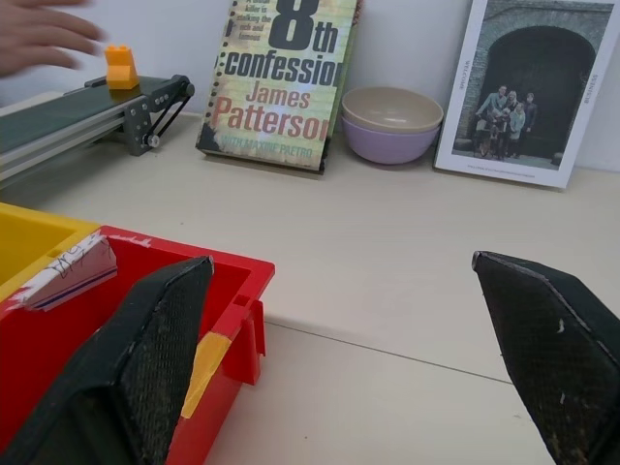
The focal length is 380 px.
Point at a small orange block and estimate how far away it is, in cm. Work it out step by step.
Location: (119, 68)
Endpoints: (121, 46), (123, 90)
Span in pixels = √((123 - 121)² + (90 - 46)²) = 44 px
True span ≈ 5.6 cm
Distance = focal length · true span / span in pixels = 380 · 5.6 / 44 = 48.4 cm
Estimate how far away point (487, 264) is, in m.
0.097
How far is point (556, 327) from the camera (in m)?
0.070
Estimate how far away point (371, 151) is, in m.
0.500
